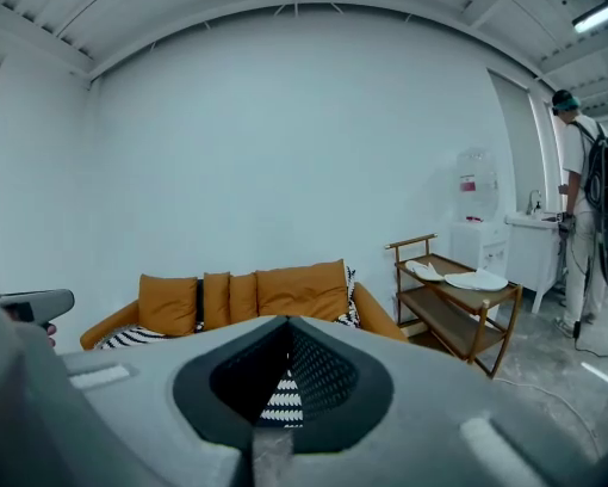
<question>Is point x=366, y=100 or point x=421, y=316 the nearer one?</question>
<answer>point x=421, y=316</answer>
<question>From where this photo was taken, how far away is point x=134, y=131?</question>
<answer>90.7 centimeters</answer>
<question>How far from the camera would you say point x=225, y=82 is?</question>
<answer>89.8 centimeters</answer>
<question>How far is point x=194, y=319 from point x=134, y=131?</question>
<answer>148.2 centimeters</answer>
<question>Can you tell how far point x=273, y=122 is from the camera?</question>
<answer>97.2 centimeters</answer>
<question>What is the distance between the camera and point x=194, y=319?</question>
<answer>98.3 centimeters</answer>
